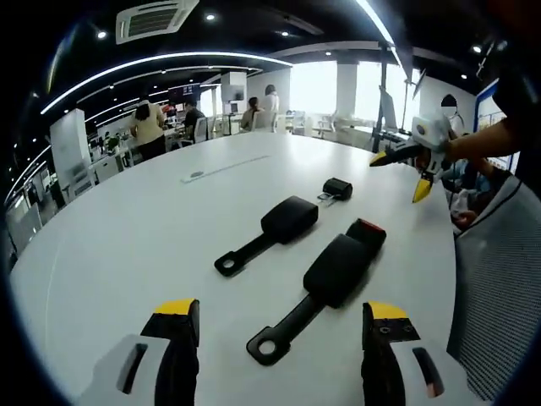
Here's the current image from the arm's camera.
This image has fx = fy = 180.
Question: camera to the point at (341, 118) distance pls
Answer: About 125.5 in.

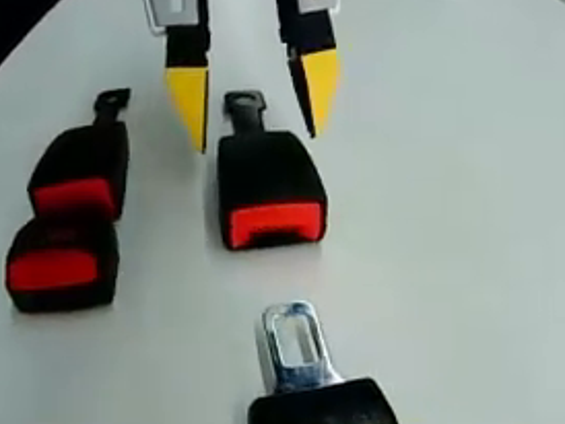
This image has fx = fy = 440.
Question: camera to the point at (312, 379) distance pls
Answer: About 6.2 in.

